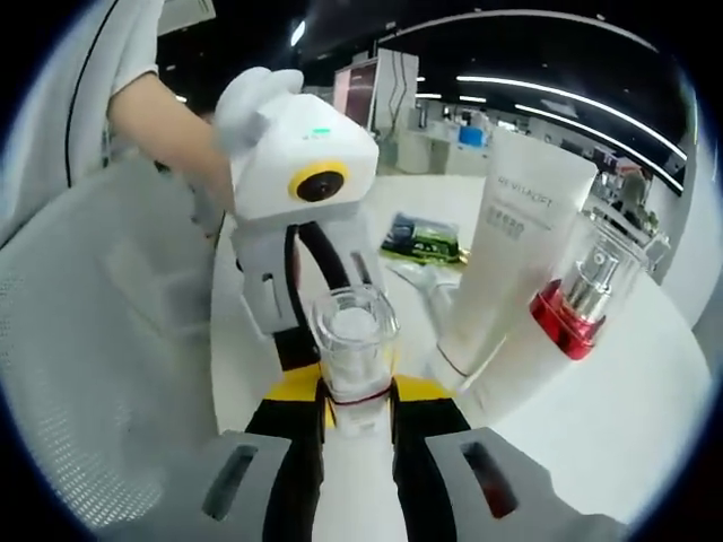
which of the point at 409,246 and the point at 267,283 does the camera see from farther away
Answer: The point at 409,246 is deeper.
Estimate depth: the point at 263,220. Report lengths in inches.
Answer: It's 4.6 inches away.
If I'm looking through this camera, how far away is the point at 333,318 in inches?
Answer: The point at 333,318 sits about 3.6 inches away.
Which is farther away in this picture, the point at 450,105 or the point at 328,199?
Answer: The point at 450,105 is deeper.
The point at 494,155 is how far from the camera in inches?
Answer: That's 3.9 inches.
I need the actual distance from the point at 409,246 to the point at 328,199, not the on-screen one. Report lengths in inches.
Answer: About 10.1 inches.
